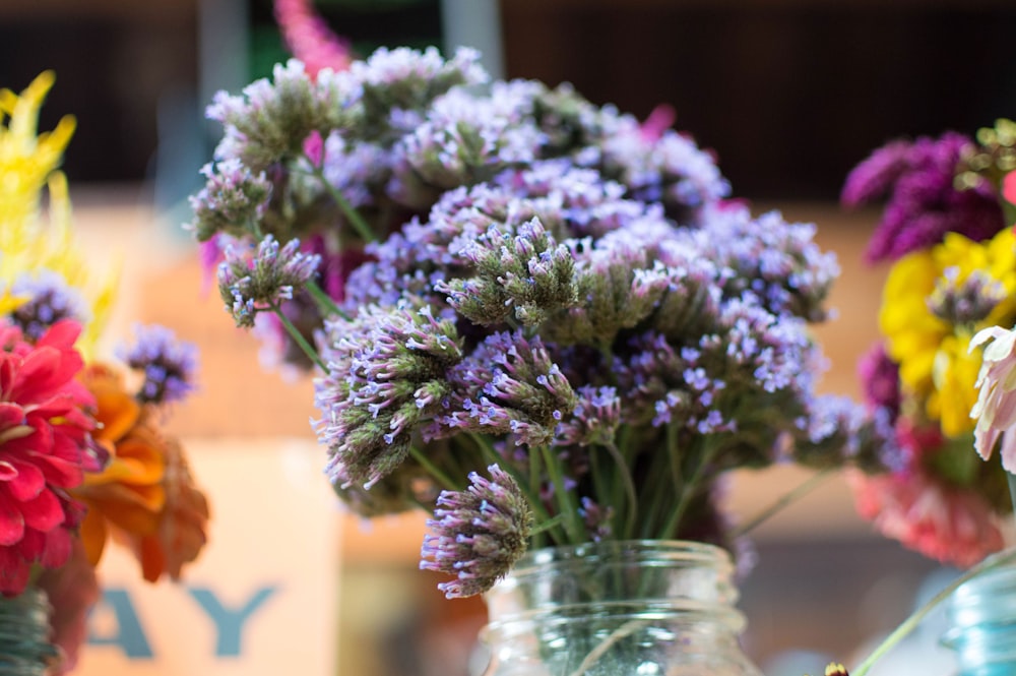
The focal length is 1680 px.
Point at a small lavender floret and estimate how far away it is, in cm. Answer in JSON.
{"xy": [381, 387], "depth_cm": 42.3}
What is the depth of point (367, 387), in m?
0.42
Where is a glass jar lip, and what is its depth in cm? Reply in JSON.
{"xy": [625, 550], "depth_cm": 47.6}
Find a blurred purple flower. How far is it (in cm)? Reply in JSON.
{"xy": [922, 195], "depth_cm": 56.7}
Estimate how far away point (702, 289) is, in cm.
47.8
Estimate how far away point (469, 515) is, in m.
0.42
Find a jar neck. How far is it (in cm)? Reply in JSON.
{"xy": [618, 587], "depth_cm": 47.6}
